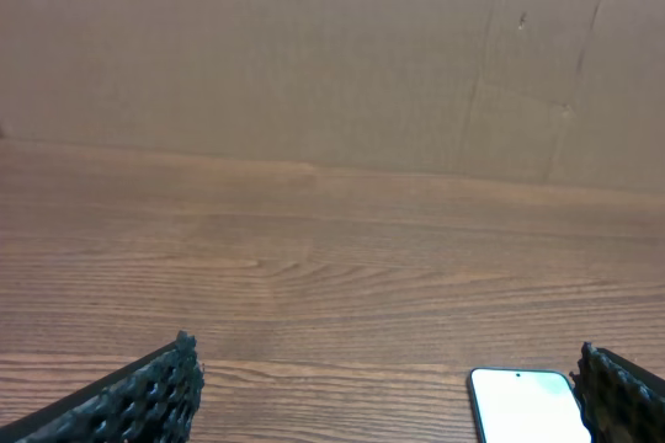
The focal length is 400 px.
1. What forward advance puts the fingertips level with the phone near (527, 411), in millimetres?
The forward distance from the fingertips along the approach axis to the phone near (527, 411) is 115 mm.
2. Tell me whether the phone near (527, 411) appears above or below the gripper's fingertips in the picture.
In the picture, the phone near (527, 411) is below the gripper's fingertips.
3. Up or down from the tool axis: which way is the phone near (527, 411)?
In gripper coordinates, the vertical direction toward the phone near (527, 411) is down.
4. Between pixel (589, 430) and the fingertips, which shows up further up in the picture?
In the picture, the fingertips appear further up.
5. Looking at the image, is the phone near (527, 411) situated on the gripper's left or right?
Measured against the claw, the phone near (527, 411) lies right.
